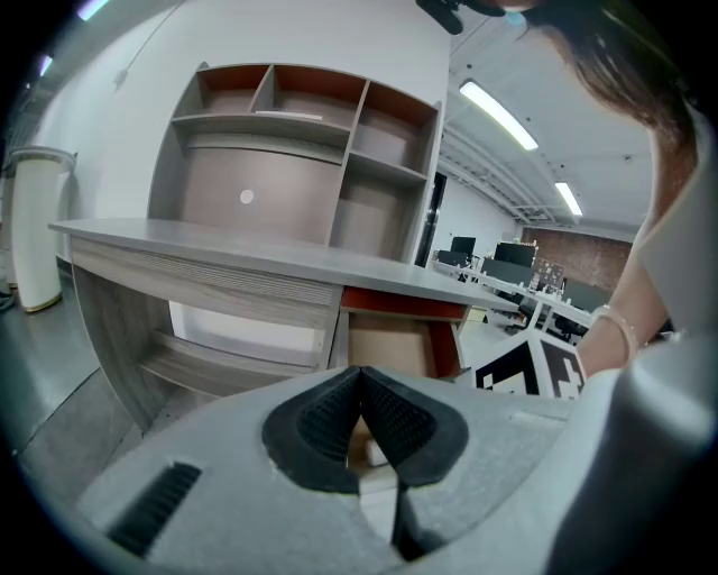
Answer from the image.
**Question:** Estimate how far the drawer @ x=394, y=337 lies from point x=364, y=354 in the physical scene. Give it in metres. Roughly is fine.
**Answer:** From point x=364, y=354 to the drawer @ x=394, y=337 it is 0.06 meters.

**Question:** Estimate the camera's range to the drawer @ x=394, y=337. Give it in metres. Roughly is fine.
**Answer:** Looking through the camera, the drawer @ x=394, y=337 is about 0.27 meters away.

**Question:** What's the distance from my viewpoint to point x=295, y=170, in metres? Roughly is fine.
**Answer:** Looking through the camera, point x=295, y=170 is about 0.47 meters away.

